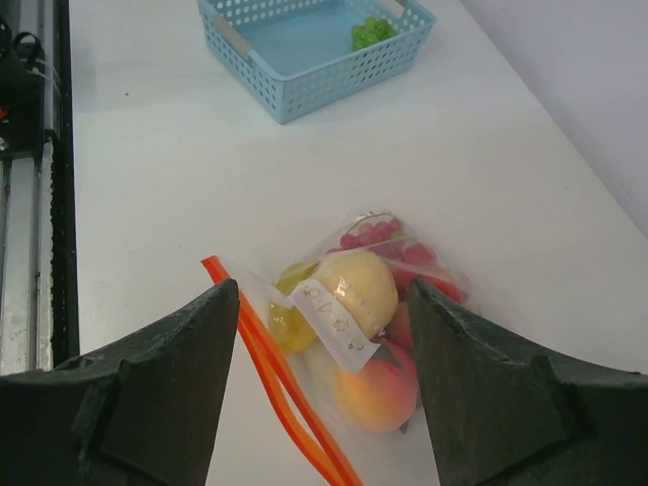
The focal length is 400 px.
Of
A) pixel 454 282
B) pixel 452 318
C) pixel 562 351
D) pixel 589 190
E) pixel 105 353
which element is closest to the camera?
pixel 105 353

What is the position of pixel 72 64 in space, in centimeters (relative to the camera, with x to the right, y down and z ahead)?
(-34.7, -24.3, 53.3)

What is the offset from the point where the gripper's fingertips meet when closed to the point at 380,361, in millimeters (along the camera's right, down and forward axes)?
(44, 77, 162)

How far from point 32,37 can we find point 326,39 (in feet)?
1.365

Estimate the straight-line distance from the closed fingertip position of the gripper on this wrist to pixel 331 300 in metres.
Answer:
0.156

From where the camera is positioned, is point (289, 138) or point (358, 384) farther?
point (289, 138)

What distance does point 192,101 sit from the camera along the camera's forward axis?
0.533 meters

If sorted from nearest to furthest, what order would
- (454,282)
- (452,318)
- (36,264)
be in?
1. (452,318)
2. (454,282)
3. (36,264)

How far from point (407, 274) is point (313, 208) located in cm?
17.4

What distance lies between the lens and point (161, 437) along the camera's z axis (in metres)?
0.079

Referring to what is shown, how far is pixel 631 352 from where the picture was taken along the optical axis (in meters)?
0.447

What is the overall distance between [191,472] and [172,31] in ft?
2.167

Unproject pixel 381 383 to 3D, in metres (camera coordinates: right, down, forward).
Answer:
(0.043, 0.111, 0.312)

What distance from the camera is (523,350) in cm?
8.2

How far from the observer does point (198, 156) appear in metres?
0.488

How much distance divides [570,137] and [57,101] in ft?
2.457

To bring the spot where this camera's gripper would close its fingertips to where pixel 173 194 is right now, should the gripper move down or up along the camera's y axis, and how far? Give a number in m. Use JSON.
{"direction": "up", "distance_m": 0.072}

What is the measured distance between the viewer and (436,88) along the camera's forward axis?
2.078 feet

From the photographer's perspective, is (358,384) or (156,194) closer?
(358,384)

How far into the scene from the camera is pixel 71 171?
0.458 metres

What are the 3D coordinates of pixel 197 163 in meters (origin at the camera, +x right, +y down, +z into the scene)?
(-0.158, -0.097, 0.483)

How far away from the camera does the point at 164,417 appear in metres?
0.080

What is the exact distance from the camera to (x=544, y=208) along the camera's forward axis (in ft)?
1.768

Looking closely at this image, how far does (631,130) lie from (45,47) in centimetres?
81.9

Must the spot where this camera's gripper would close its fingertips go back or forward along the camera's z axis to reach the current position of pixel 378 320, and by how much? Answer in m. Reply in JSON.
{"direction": "forward", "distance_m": 0.165}

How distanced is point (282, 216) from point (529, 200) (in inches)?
13.36
